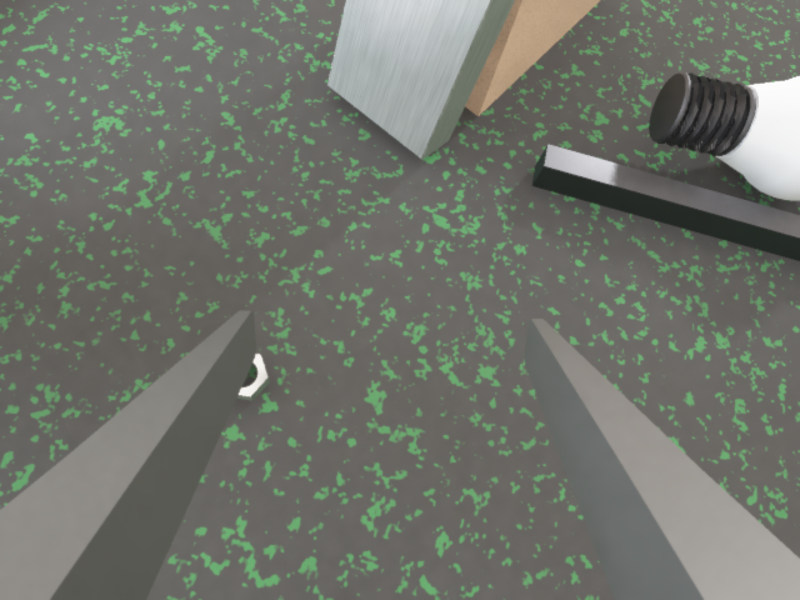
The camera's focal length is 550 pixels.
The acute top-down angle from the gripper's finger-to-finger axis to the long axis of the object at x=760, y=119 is 8°.
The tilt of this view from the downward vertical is 23°.
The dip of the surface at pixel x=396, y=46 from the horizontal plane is 75°.
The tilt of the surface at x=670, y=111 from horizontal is 90°.
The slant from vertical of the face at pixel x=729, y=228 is 0°.
